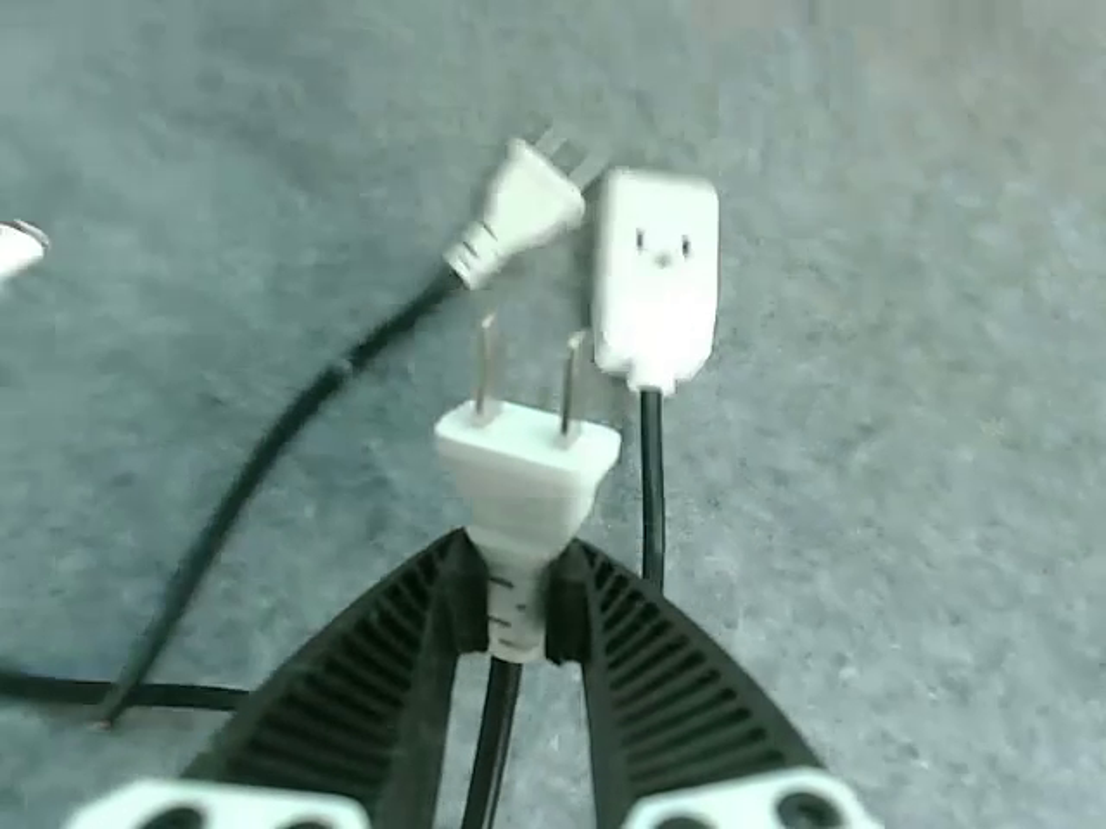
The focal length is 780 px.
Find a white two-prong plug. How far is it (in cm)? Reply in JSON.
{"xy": [527, 467], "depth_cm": 10.1}
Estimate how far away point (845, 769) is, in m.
0.19
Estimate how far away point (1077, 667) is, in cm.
20.3
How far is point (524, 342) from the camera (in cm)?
20.5
